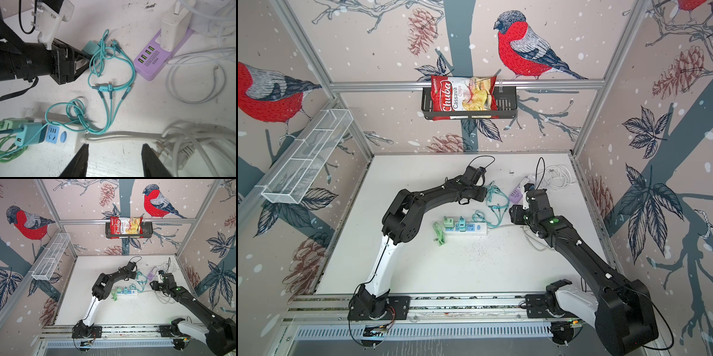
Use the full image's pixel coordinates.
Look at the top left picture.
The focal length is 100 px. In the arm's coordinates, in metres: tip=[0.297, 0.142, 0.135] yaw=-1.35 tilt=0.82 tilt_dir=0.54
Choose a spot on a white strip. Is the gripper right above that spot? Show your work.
White strip: at (71, 138)
Going straight down, the gripper lands at: (133, 135)
Offset right in the picture ≈ -0.128 m
Offset up in the picture ≈ -0.005 m
Picture right, in the arm's axes = (cos(yaw), sin(yaw)) = (cos(-1.35), sin(-1.35)) = (0.219, -0.976)
Picture up, in the arm's axes = (-sin(yaw), cos(yaw)) = (0.976, 0.219)
Move = offset right × picture right + offset up × picture up = -0.128 × (0.219, -0.976) + (-0.005) × (0.976, 0.219) = (-0.033, 0.124) m
New position = tip + move = (0.297, 0.142) + (-0.033, 0.124) = (0.264, 0.266) m
Distance to move = √((-0.033)² + 0.124²) = 0.128 m
Lined up (within 0.02 m)? 0.128 ≥ 0.02, so no
